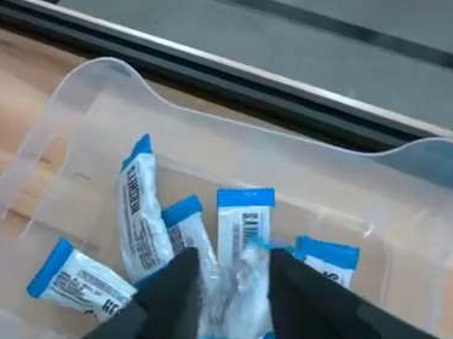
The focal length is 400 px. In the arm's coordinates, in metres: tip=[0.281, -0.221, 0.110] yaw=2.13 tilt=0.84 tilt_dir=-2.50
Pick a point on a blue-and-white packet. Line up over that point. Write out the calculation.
Blue-and-white packet: pixel (234, 308)
Spot straight below the gripper: (245, 329)
Offset right in the picture ≈ -0.005 m
Offset up in the picture ≈ 0.010 m
Picture right, in the arm's axes = (cos(yaw), sin(yaw)) = (cos(2.13), sin(2.13)) = (-0.531, 0.848)
Picture up, in the arm's axes = (-sin(yaw), cos(yaw)) = (-0.848, -0.531)
Move = offset right * picture right + offset up * picture up = -0.005 * (-0.531, 0.848) + 0.010 * (-0.848, -0.531) = (-0.006, -0.010) m
Target = tip + move = (0.281, -0.221) + (-0.006, -0.010) = (0.275, -0.231) m
Distance to move = sqrt((-0.006)^2 + (-0.010)^2) = 0.012 m
Lined up before the move (within 0.02 m)? 0.012 < 0.02, so yes
